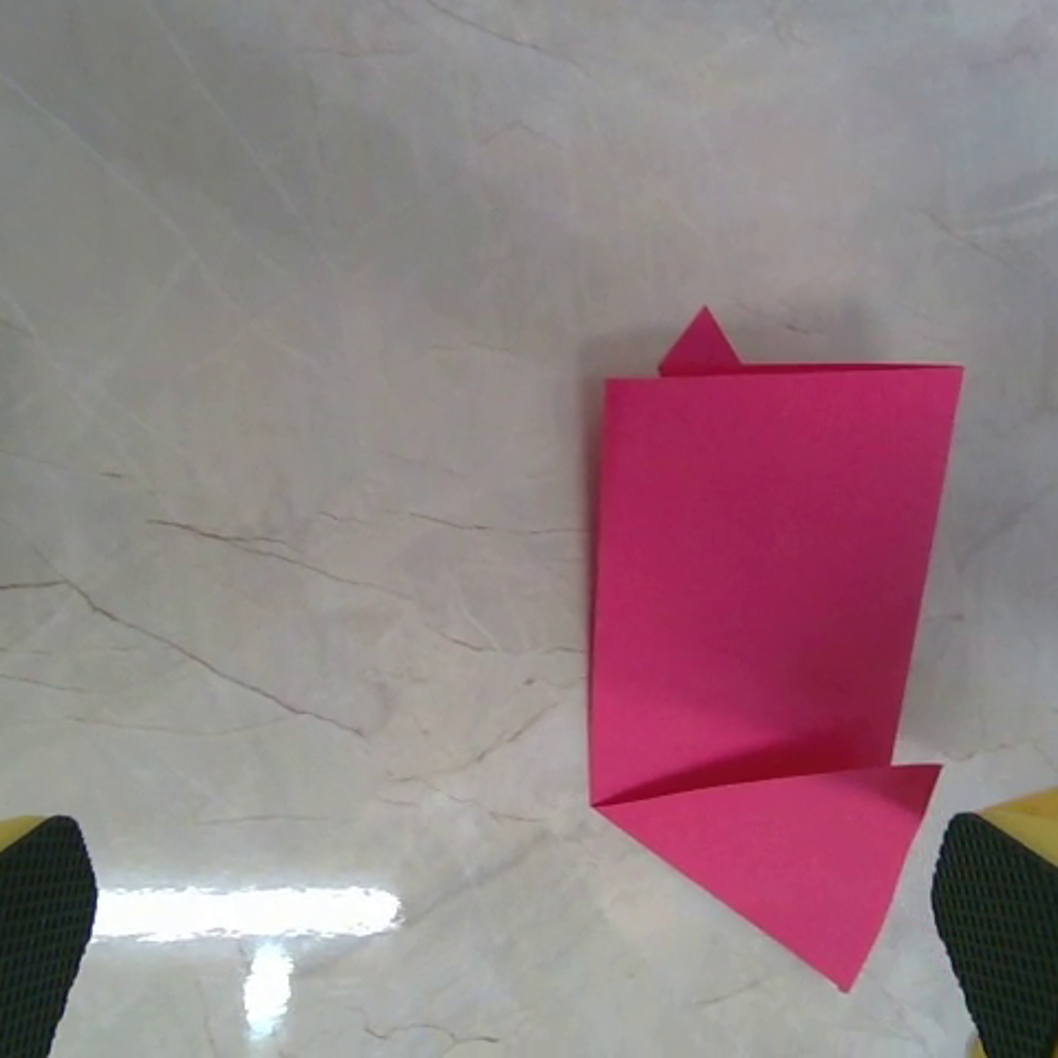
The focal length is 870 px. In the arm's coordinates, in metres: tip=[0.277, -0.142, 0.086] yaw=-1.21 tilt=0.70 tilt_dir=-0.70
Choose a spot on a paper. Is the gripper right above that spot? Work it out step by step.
Paper: at (768, 494)
Where the gripper would land: (266, 694)
Error right in the picture ≈ 0.116 m
Error up in the picture ≈ 0.028 m
Picture right, in the arm's axes = (cos(yaw), sin(yaw)) = (cos(-1.21), sin(-1.21)) = (0.353, -0.936)
Picture up, in the arm's axes = (-sin(yaw), cos(yaw)) = (0.936, 0.353)
Move = error right × picture right + error up × picture up = 0.116 × (0.353, -0.936) + 0.028 × (0.936, 0.353) = (0.067, -0.099) m
New position = tip + move = (0.277, -0.142) + (0.067, -0.099) = (0.344, -0.241) m
Length of the move = √(0.067² + (-0.099)²) = 0.120 m
Lined up (within 0.02 m)? 0.120 ≥ 0.02, so no
